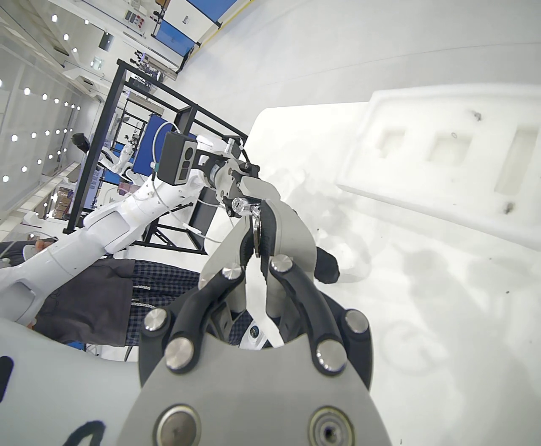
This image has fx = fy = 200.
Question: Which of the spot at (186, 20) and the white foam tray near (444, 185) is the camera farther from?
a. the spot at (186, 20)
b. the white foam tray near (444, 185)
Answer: a

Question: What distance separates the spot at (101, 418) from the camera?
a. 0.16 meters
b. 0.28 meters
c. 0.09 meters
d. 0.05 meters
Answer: b

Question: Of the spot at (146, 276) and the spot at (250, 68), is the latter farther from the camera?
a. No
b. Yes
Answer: b

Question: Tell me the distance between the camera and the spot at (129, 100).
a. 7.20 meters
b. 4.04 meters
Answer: b

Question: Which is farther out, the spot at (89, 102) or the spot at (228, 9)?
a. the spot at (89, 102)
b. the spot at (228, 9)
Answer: a

